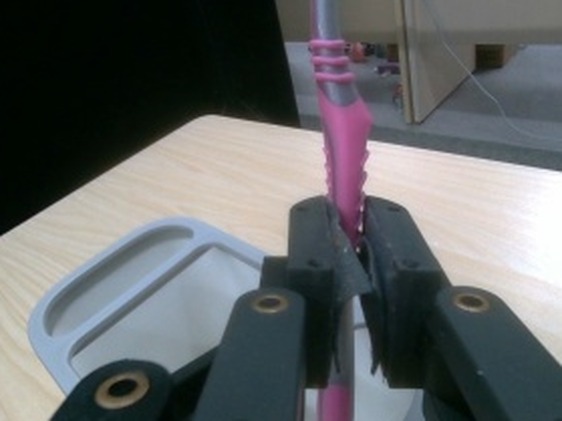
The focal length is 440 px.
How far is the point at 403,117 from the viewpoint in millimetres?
1797

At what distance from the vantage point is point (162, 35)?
879 millimetres

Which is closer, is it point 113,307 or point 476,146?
point 113,307

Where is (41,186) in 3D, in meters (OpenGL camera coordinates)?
(-0.403, 0.041, -0.756)

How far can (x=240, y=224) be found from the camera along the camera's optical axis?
1.262 ft

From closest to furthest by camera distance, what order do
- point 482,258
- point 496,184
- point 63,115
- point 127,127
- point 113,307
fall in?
point 113,307 < point 482,258 < point 496,184 < point 63,115 < point 127,127

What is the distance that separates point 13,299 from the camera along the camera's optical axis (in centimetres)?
37.8

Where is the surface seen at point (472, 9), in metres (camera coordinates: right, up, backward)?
(0.625, 0.657, -1.380)

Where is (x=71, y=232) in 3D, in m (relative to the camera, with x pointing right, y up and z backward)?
(-0.205, -0.022, -0.441)

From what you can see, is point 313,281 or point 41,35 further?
point 41,35

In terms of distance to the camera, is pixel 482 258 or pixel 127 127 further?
pixel 127 127

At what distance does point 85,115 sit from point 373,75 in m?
1.731

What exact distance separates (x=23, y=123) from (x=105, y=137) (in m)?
0.143

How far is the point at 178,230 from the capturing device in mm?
200

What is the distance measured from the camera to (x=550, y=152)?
4.546ft

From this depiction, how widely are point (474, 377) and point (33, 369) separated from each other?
33.1cm

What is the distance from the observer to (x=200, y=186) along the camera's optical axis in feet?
1.481

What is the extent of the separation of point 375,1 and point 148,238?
1.587 m

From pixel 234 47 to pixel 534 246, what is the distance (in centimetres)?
90.0

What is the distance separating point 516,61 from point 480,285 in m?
2.112

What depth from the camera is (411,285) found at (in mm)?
74

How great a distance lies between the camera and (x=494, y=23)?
135.8 cm

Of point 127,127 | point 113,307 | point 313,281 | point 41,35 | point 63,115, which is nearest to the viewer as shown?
point 313,281
